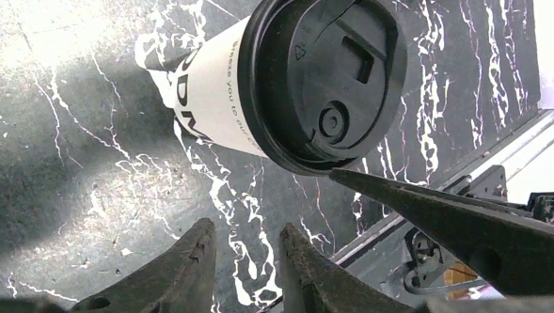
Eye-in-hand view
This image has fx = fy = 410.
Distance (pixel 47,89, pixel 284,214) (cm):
18.7
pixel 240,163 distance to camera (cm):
29.2
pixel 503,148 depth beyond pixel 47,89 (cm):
32.6
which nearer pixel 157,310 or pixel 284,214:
pixel 157,310
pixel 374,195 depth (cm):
14.5
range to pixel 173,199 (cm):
26.2
